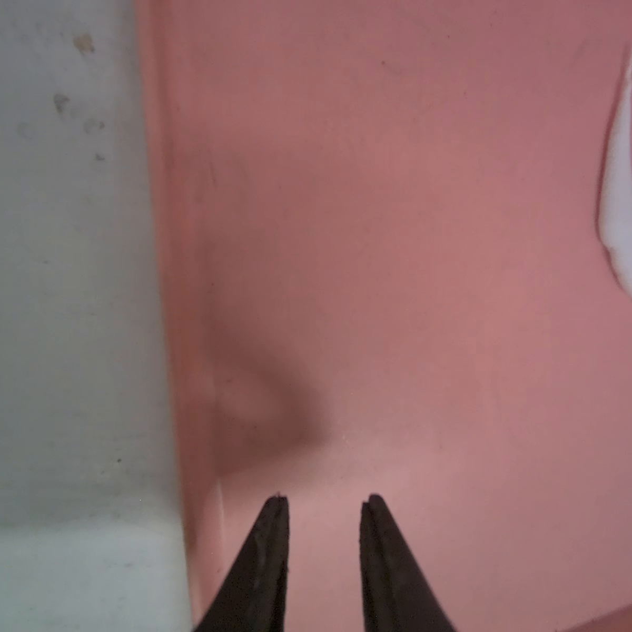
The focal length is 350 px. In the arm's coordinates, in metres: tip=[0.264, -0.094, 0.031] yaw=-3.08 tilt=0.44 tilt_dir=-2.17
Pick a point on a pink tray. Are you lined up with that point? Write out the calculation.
Pink tray: at (415, 347)
Going straight down, the gripper lands at: (310, 465)
Gap right in the picture ≈ 0.035 m
Gap up in the picture ≈ 0.036 m
Picture right, in the arm's axes = (cos(yaw), sin(yaw)) = (cos(-3.08), sin(-3.08)) = (-0.998, -0.062)
Picture up, in the arm's axes = (-sin(yaw), cos(yaw)) = (0.062, -0.998)
Move = gap right × picture right + gap up × picture up = 0.035 × (-0.998, -0.062) + 0.036 × (0.062, -0.998) = (-0.033, -0.038) m
Goal = tip + move = (0.264, -0.094) + (-0.033, -0.038) = (0.231, -0.132) m
Distance to move = √((-0.033)² + (-0.038)²) = 0.050 m
Lined up (within 0.02 m)? 0.050 ≥ 0.02, so no
